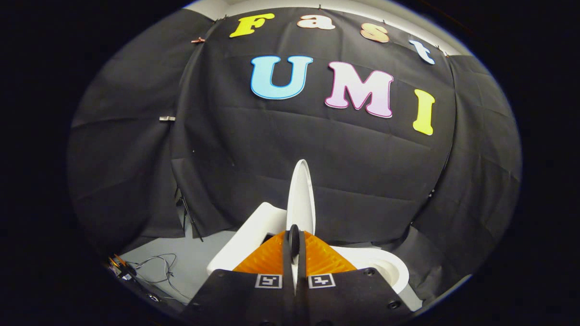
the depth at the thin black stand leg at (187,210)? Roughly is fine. 99 cm
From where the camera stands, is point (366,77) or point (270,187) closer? point (366,77)
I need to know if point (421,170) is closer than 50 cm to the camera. no
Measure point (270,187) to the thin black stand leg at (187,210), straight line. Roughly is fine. 76 cm
